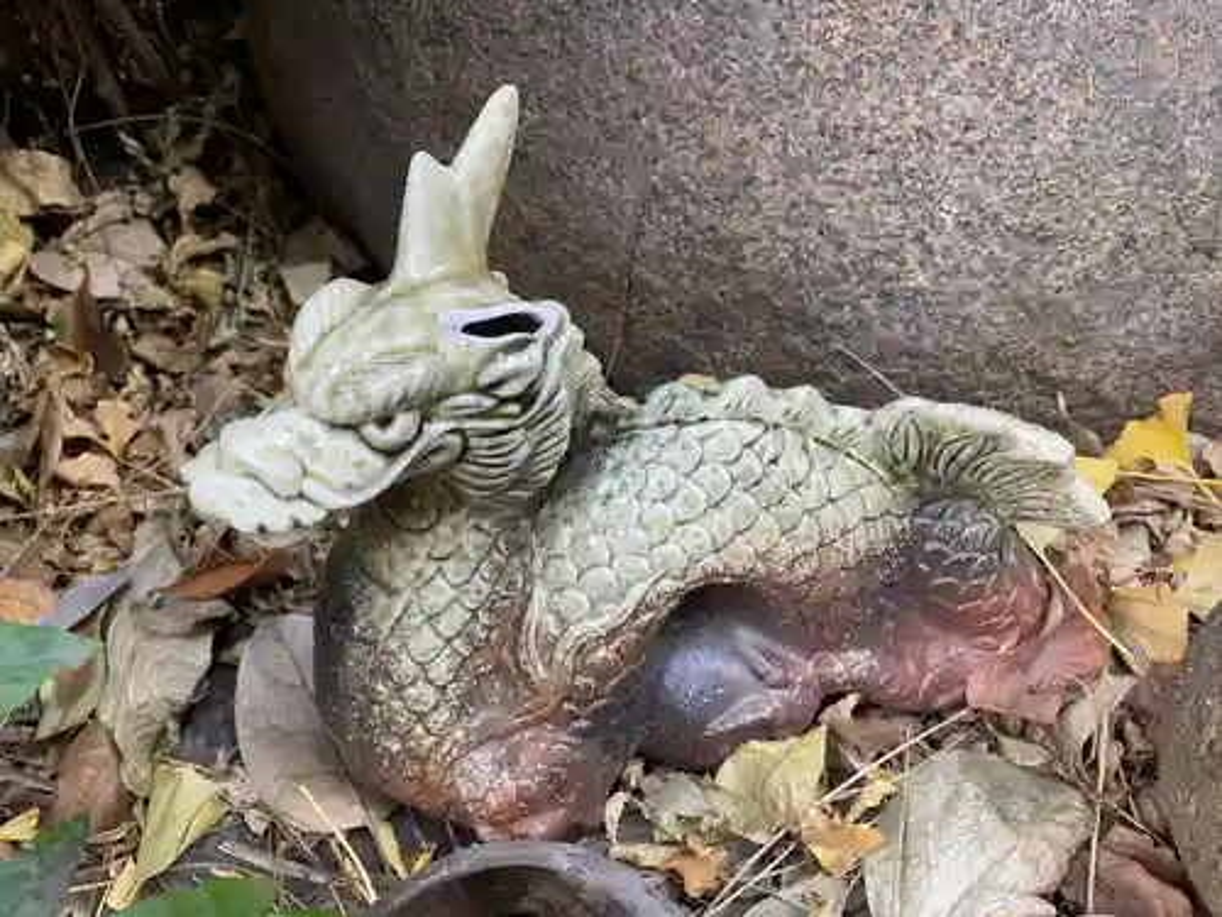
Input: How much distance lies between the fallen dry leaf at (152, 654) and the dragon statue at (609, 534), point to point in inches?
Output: 8.1
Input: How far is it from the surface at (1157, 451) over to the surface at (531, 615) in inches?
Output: 11.1
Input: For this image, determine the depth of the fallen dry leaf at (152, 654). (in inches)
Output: 41.7
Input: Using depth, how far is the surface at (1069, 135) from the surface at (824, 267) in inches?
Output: 3.9
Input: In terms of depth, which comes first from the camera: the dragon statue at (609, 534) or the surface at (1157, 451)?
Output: dragon statue at (609, 534)
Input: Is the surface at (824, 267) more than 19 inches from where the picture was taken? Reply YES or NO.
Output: YES.
